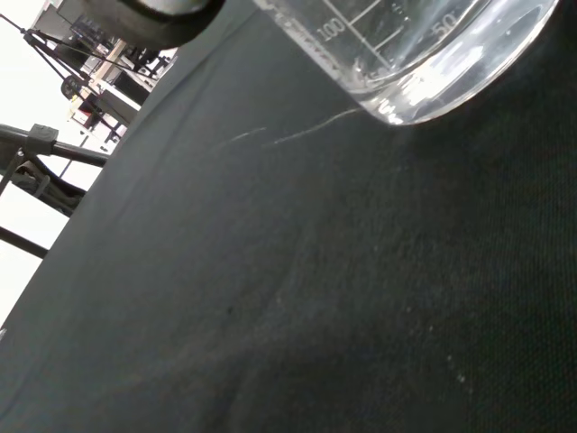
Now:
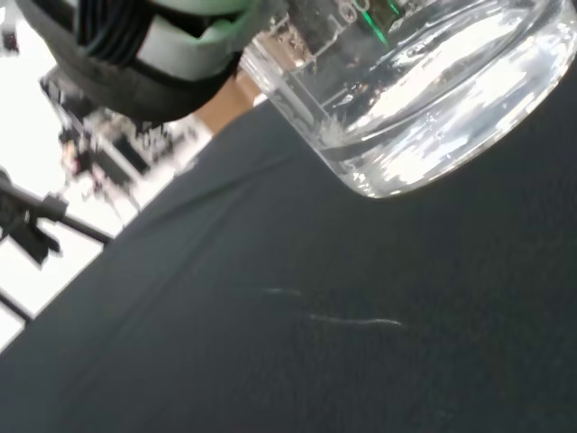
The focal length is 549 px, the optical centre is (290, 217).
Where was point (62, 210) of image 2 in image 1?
[51, 140]
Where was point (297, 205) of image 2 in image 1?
[260, 50]
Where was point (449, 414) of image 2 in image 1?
[407, 169]
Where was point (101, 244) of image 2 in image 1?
[101, 166]
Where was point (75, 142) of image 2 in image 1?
[78, 90]
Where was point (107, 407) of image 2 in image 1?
[109, 292]
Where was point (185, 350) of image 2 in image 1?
[169, 219]
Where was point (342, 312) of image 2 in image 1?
[303, 125]
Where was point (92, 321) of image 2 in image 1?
[96, 229]
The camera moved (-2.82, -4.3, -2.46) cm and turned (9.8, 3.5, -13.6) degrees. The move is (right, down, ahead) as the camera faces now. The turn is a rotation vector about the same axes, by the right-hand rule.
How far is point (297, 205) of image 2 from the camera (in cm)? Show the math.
In image 1: (260, 50)
Lens distortion: small
Without the rotation = (260, 50) rotated by (-9.8, -3.5, 13.6) degrees = (256, 141)
Disparity in y = 141 - 205 = -64 px
Pixels from centre = 141 - 217 = -76 px
Depth = (focal length * move down - pixels from centre * move ahead) / disparity = (549 * (-4.3) - (-76) * (-2.46)) / (-64) = (-2360.7 - 186.96) / (-64) = -2547.66 / (-64) = 39.8 cm
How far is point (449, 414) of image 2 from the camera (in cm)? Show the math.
In image 1: (407, 169)
Lens distortion: small
Without the rotation = (407, 169) rotated by (-9.8, -3.5, 13.6) degrees = (370, 287)
Disparity in y = 287 - 414 = -127 px
Pixels from centre = 287 - 217 = 70 px
Depth = (focal length * move down - pixels from centre * move ahead) / disparity = (549 * (-4.3) - 70 * (-2.46)) / (-127) = (-2360.7 - (-172.2)) / (-127) = -2188.5 / (-127) = 17.2 cm
